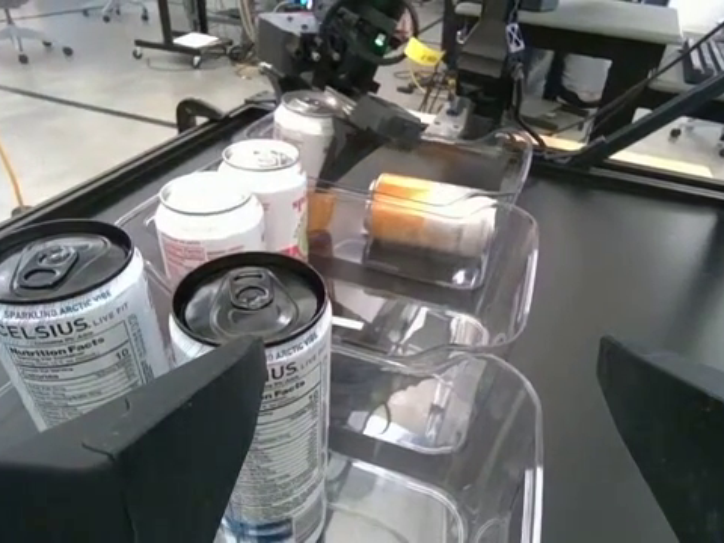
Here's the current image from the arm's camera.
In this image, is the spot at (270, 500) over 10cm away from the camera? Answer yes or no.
yes
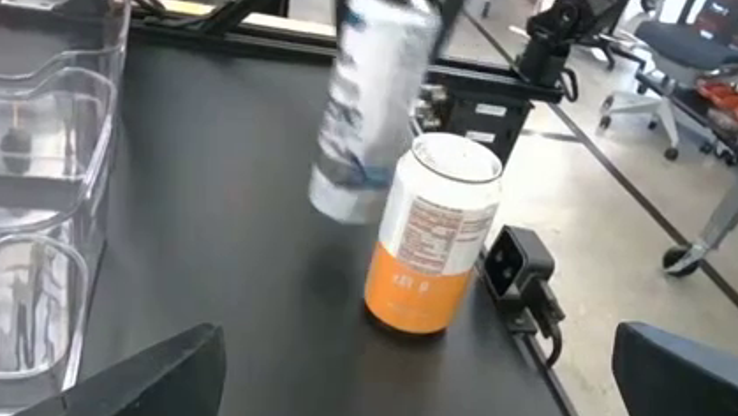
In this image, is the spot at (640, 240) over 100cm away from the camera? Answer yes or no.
yes
